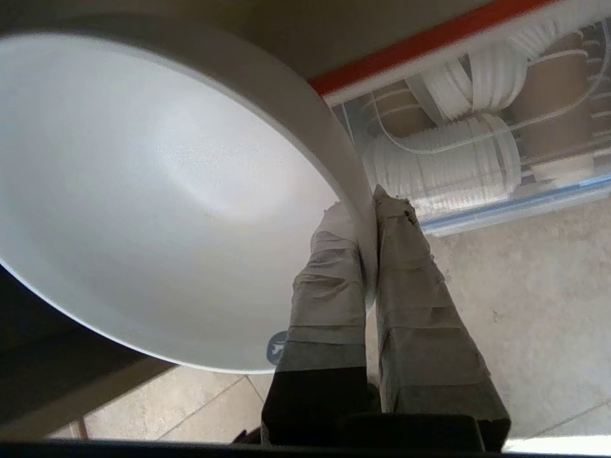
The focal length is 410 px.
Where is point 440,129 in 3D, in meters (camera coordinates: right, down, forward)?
(0.121, -0.090, 0.362)

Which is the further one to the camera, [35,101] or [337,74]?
[337,74]

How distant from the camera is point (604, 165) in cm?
29.4

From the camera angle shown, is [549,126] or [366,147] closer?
[549,126]

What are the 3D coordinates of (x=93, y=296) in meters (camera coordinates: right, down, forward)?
(-0.073, 0.023, 0.146)

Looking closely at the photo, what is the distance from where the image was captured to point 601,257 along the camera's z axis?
1.786 feet

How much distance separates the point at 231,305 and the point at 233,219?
3.3 cm

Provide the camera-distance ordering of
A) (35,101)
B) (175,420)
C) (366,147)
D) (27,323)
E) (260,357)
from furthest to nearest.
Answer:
(175,420), (27,323), (366,147), (260,357), (35,101)

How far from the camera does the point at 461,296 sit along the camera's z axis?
0.639 m

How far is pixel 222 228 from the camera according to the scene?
0.163 meters

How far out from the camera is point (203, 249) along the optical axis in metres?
0.160

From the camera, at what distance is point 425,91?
14.19 inches

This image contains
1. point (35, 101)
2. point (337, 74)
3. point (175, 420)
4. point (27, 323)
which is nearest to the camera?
point (35, 101)

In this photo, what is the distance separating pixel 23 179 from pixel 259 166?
2.85 inches

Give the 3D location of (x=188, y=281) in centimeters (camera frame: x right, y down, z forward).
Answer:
(-4.4, 2.0, 15.7)

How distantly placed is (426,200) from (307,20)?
217 millimetres

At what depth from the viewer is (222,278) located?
15.8 cm

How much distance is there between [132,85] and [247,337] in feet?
0.296

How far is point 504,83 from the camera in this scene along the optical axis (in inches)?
13.35

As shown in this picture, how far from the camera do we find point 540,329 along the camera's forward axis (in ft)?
1.927

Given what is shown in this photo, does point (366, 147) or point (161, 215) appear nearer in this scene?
point (161, 215)

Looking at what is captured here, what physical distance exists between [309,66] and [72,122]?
0.339 ft

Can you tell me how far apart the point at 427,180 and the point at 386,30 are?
207mm
